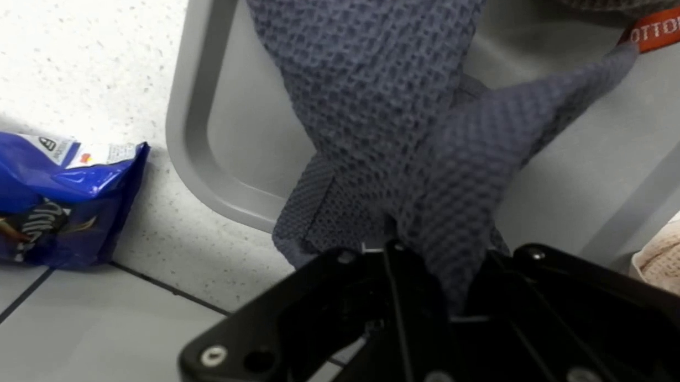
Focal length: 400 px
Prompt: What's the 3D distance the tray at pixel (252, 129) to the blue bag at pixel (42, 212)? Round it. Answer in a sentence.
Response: The distance of the tray at pixel (252, 129) from the blue bag at pixel (42, 212) is about 13 cm.

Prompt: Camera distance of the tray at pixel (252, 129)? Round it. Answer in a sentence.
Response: The tray at pixel (252, 129) is at a depth of 25 cm.

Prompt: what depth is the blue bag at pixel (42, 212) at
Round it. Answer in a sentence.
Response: The distance from the camera to the blue bag at pixel (42, 212) is 23 cm.

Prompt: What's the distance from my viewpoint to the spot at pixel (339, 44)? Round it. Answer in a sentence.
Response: The z-distance from the camera to the spot at pixel (339, 44) is 13 cm.

